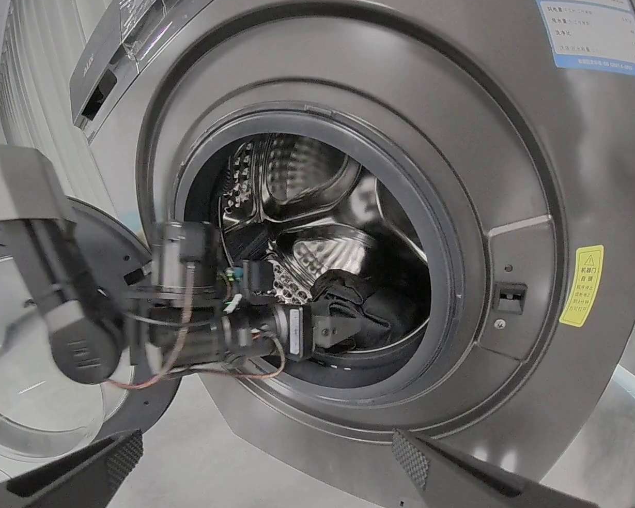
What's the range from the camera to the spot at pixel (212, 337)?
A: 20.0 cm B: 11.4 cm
A: 20.0 cm
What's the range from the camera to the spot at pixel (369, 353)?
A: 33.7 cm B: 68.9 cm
A: 33.7 cm
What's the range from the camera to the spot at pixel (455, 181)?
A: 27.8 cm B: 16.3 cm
B: 16.3 cm
